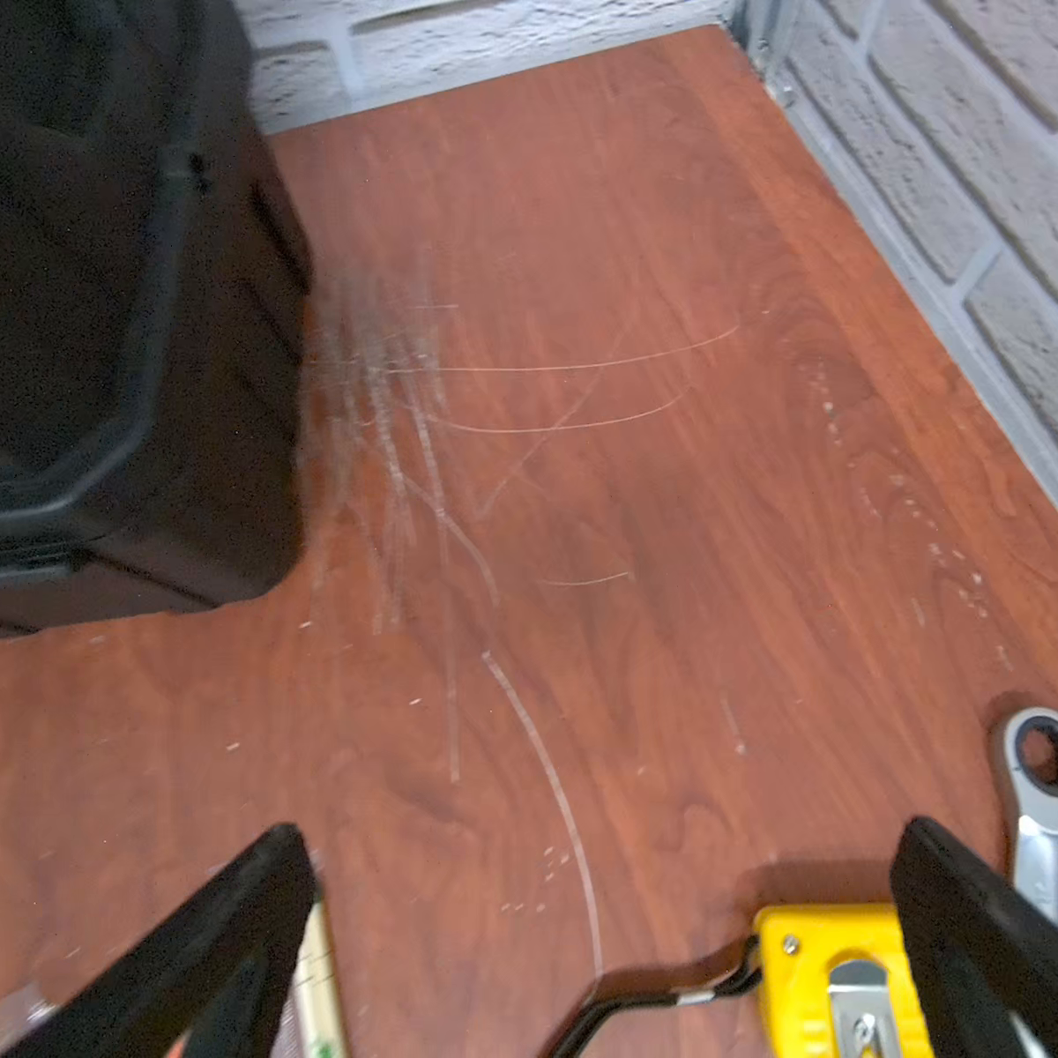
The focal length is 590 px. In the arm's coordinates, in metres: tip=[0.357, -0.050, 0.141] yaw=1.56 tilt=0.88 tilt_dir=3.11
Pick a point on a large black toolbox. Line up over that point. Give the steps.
Large black toolbox: pixel (18, 320)
Spot straight below the gripper: (608, 831)
Offset right in the picture ≈ -0.133 m
Offset up in the picture ≈ 0.097 m
Picture right, in the arm's axes = (cos(yaw), sin(yaw)) = (cos(1.56), sin(1.56)) = (0.011, 1.000)
Picture up, in the arm's axes = (-sin(yaw), cos(yaw)) = (-1.000, 0.011)
Move = offset right × picture right + offset up × picture up = -0.133 × (0.011, 1.000) + 0.097 × (-1.000, 0.011) = (-0.098, -0.132) m
Goal = tip + move = (0.357, -0.050) + (-0.098, -0.132) = (0.259, -0.182) m
Distance to move = √((-0.098)² + (-0.132)²) = 0.164 m
Already lined up (within 0.02 m)? 0.164 ≥ 0.02, so no
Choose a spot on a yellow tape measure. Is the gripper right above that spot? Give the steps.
Yellow tape measure: pixel (823, 972)
Spot straight below the gripper: (608, 831)
Offset right in the picture ≈ 0.064 m
Offset up in the picture ≈ -0.034 m
Picture right, in the arm's axes = (cos(yaw), sin(yaw)) = (cos(1.56), sin(1.56)) = (0.011, 1.000)
Picture up, in the arm's axes = (-sin(yaw), cos(yaw)) = (-1.000, 0.011)
Move = offset right × picture right + offset up × picture up = 0.064 × (0.011, 1.000) + (-0.034) × (-1.000, 0.011) = (0.035, 0.064) m
Goal = tip + move = (0.357, -0.050) + (0.035, 0.064) = (0.392, 0.014) m
Distance to move = √(0.035² + 0.064²) = 0.073 m
Lined up (within 0.02 m)? 0.073 ≥ 0.02, so no
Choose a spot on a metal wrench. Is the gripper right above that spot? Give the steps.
Metal wrench: pixel (1045, 787)
Spot straight below the gripper: (608, 831)
Offset right in the picture ≈ 0.158 m
Offset up in the picture ≈ 0.016 m
Picture right, in the arm's axes = (cos(yaw), sin(yaw)) = (cos(1.56), sin(1.56)) = (0.011, 1.000)
Picture up, in the arm's axes = (-sin(yaw), cos(yaw)) = (-1.000, 0.011)
Move = offset right × picture right + offset up × picture up = 0.158 × (0.011, 1.000) + 0.016 × (-1.000, 0.011) = (-0.014, 0.158) m
Goal = tip + move = (0.357, -0.050) + (-0.014, 0.158) = (0.343, 0.108) m
Distance to move = √((-0.014)² + 0.158²) = 0.159 m
Lined up (within 0.02 m)? 0.159 ≥ 0.02, so no
